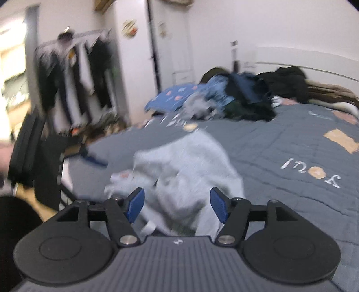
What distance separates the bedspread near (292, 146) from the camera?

20.2 in.

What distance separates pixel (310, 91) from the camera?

38.1 in.

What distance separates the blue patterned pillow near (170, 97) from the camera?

51.7 in.

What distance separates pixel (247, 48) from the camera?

63.7 in.

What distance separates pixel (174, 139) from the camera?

25.8 in.

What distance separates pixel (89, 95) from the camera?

71.4 in.

